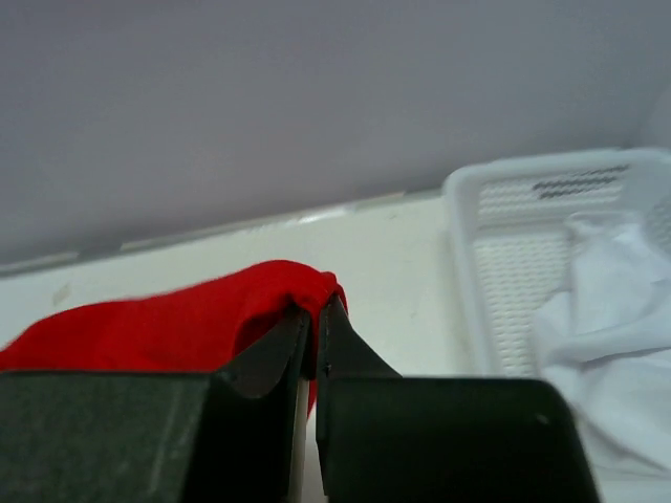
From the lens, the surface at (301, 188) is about 603mm away.
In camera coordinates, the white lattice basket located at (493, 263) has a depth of 522mm.
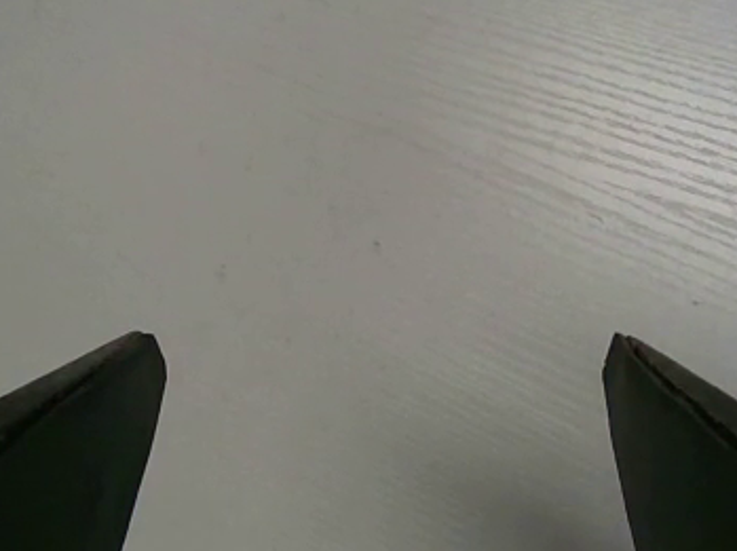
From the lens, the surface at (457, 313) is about 300mm away.
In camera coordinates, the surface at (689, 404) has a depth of 108mm.
